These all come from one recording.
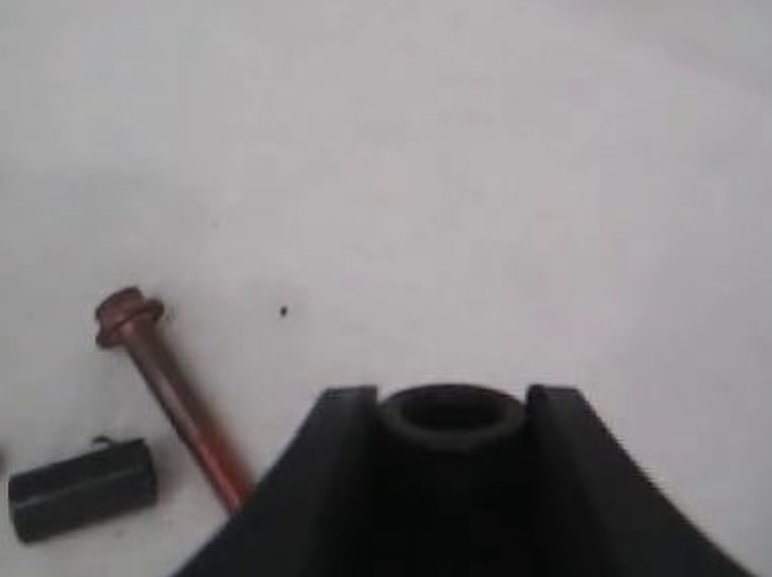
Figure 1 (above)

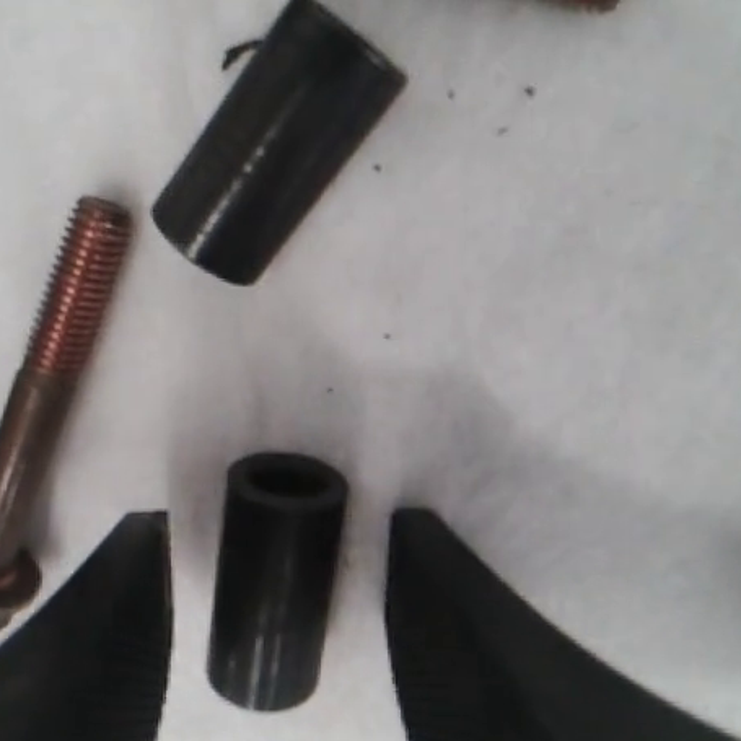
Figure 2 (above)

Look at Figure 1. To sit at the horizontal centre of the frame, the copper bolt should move right.
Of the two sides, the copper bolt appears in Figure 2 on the left.
